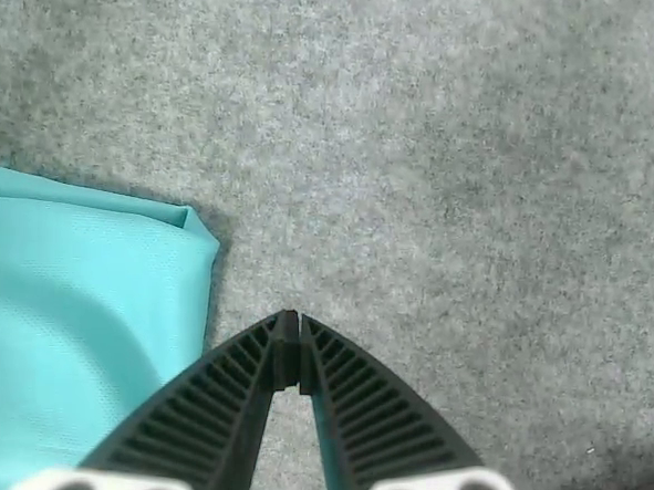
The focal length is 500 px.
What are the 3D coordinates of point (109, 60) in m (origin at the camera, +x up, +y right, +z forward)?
(0.082, -0.096, 0.222)

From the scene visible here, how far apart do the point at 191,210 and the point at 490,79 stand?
148mm

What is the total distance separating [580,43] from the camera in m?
0.226

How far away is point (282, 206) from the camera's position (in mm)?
229

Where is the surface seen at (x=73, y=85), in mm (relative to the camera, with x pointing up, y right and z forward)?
(70, -112, 223)

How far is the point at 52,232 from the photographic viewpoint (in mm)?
227

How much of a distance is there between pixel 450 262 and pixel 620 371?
9.8 centimetres

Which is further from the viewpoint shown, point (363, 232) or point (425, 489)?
point (363, 232)

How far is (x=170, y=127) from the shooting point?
8.86 inches

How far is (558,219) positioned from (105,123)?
21.1 cm

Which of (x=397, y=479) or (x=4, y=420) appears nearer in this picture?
(x=397, y=479)

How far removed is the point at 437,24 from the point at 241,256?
0.137m

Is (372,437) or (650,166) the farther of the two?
(650,166)

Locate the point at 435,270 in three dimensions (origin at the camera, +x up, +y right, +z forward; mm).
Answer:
(-12, 50, 231)

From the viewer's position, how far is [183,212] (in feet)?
0.743

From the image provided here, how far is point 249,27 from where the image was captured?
8.77 inches

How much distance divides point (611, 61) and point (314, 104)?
0.449 ft

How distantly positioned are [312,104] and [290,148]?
22mm

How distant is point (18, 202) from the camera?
225mm

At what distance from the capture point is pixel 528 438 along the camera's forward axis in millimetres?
239

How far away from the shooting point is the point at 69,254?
227 mm
